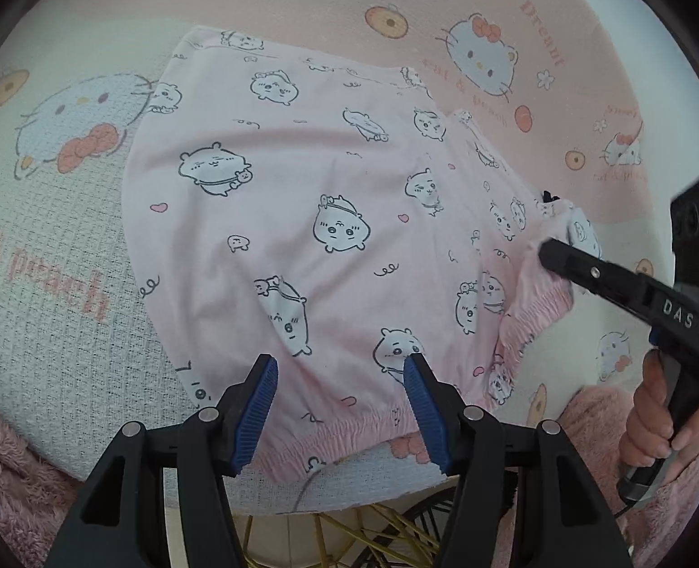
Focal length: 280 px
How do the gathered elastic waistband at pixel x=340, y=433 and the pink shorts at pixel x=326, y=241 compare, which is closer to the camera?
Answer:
The gathered elastic waistband.
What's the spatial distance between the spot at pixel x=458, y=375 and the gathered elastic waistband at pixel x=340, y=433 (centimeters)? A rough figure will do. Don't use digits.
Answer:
Ten centimetres.
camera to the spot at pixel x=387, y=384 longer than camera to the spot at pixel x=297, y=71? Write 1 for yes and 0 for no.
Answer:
0
